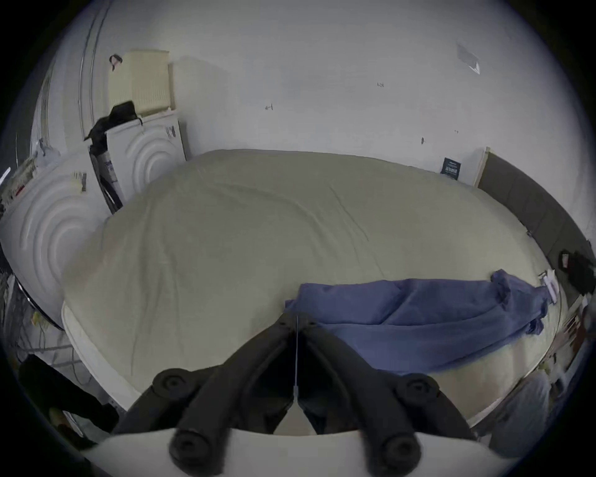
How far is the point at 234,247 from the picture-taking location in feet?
1.05

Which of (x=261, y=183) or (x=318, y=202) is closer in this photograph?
(x=318, y=202)

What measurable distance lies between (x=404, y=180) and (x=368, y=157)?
355 millimetres

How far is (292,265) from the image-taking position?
0.29 meters

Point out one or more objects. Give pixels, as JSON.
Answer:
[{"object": "shirt", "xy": [419, 310]}]

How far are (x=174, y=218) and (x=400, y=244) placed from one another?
0.55 metres

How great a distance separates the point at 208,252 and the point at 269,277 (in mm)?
137

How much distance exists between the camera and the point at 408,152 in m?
0.90

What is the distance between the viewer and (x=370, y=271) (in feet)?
0.92

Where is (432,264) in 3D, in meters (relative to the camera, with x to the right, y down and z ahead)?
(0.274, 0.052, 0.291)

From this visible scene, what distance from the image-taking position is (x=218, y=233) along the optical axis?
0.35 meters

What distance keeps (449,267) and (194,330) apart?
0.48 metres

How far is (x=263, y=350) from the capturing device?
0.224 feet

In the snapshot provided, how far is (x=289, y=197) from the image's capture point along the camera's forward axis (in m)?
0.46

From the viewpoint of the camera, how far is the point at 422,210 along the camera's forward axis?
451 mm

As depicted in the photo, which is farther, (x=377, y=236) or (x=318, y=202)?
(x=318, y=202)

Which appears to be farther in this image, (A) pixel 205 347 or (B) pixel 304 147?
(B) pixel 304 147

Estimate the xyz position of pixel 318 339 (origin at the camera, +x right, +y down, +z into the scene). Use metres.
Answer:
(0.010, 0.049, 0.077)
